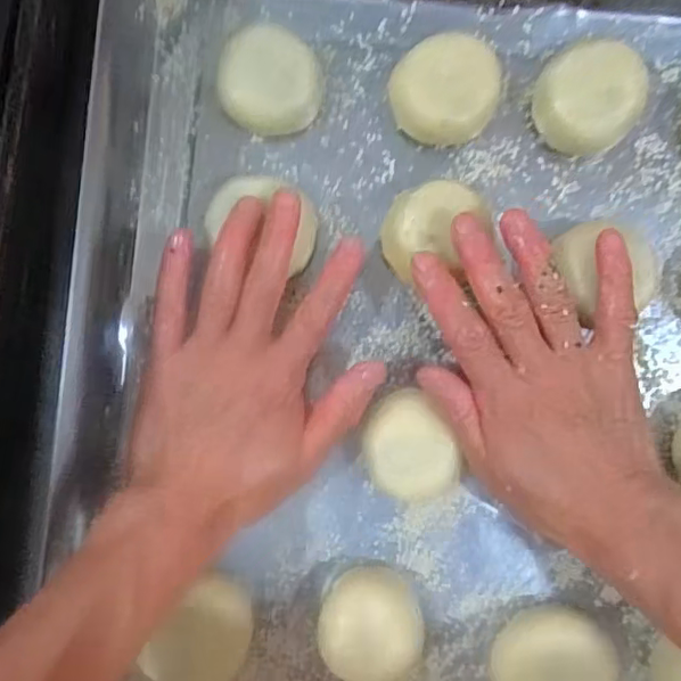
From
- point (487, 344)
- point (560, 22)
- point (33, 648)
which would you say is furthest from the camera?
point (560, 22)

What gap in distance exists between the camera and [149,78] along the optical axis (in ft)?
1.11

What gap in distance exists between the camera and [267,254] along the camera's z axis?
0.30 m

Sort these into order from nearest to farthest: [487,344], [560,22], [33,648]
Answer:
[33,648] < [487,344] < [560,22]

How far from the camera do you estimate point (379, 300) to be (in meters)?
0.34

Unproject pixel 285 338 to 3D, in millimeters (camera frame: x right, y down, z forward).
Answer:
(-26, -1, 307)

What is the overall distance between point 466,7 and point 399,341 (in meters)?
0.17

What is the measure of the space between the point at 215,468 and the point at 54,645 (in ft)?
0.30

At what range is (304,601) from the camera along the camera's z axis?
341 millimetres

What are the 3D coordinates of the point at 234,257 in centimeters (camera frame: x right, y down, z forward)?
(-4.9, -3.8, 30.4)

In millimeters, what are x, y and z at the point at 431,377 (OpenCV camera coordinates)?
(41, 17, 299)

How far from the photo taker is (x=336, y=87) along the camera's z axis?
339 mm

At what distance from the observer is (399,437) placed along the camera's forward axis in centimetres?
31.2

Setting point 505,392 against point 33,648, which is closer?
point 33,648

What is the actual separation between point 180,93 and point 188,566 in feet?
0.77

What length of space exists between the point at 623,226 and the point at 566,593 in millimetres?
188

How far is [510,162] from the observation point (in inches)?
13.28

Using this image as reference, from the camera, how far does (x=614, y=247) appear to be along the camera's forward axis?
294 millimetres

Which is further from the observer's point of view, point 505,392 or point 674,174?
point 674,174

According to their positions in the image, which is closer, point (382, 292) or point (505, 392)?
point (505, 392)

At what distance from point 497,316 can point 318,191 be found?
0.378ft

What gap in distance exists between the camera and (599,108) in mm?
308

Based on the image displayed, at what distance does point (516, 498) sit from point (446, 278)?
0.10 meters
